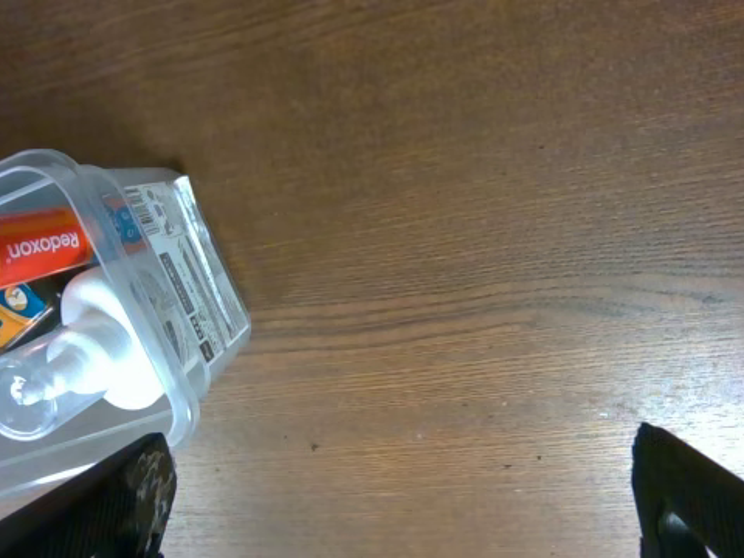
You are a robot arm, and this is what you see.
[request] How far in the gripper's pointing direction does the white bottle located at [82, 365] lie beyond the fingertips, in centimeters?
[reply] 8.0 cm
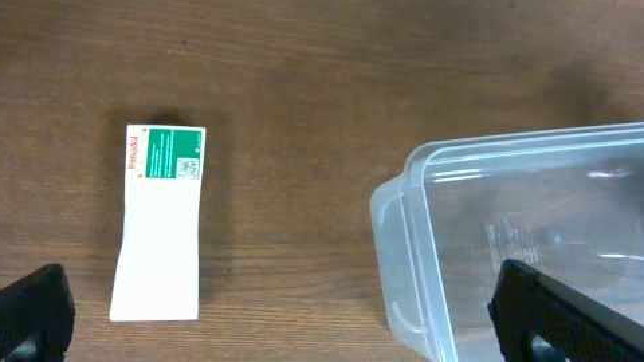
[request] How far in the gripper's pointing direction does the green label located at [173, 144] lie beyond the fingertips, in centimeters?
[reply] 18.1 cm
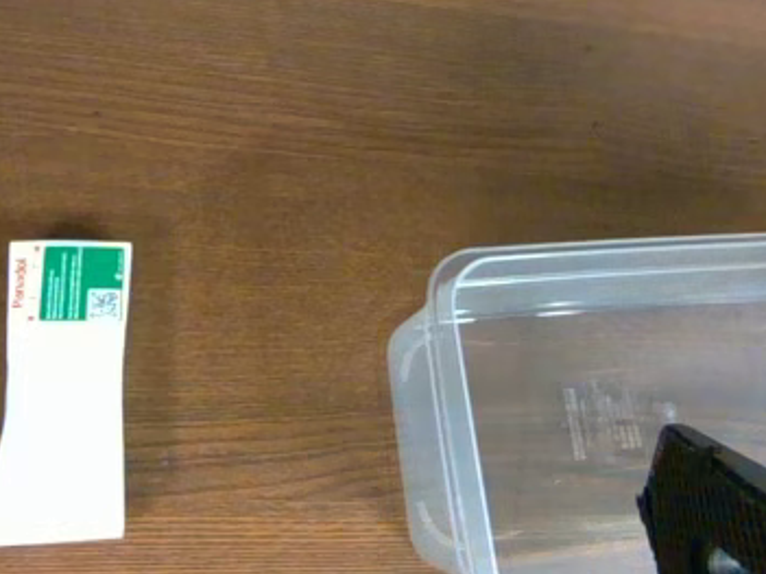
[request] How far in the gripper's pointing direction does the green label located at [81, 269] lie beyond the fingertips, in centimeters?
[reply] 19.1 cm
